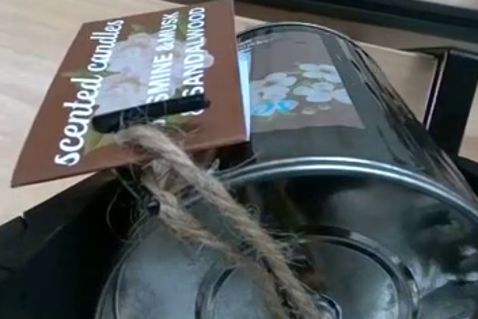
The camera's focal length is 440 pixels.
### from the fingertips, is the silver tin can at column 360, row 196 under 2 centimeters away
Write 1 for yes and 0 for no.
0

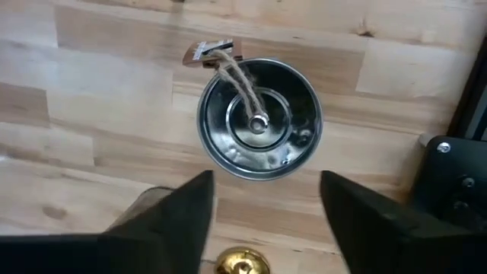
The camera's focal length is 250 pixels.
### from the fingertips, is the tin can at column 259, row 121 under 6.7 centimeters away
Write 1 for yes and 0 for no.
1

